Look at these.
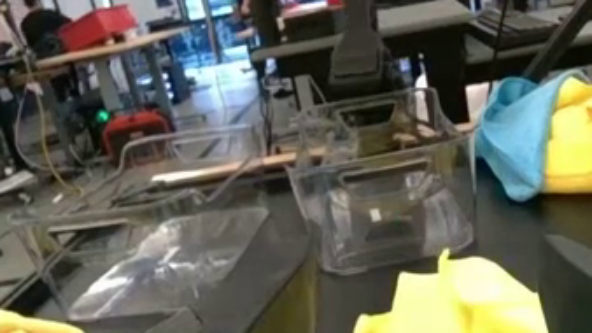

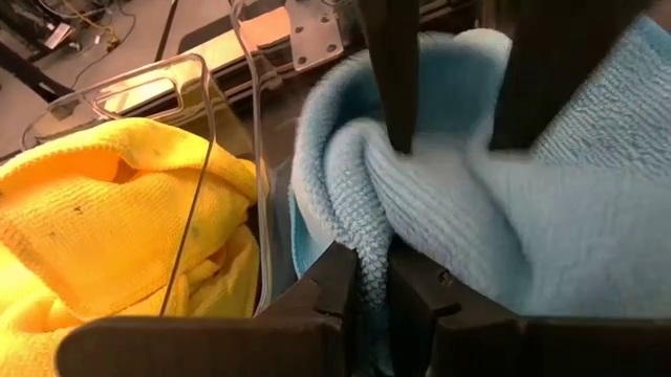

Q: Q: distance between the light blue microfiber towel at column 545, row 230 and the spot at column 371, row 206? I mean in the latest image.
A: 4.8 centimetres
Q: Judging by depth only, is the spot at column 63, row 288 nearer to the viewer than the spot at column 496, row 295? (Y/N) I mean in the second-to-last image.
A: N
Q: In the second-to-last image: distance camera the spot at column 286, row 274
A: 8.7 centimetres
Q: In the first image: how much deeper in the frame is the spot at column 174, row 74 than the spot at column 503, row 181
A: 481.4 centimetres
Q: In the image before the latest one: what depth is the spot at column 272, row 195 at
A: 75.1 centimetres
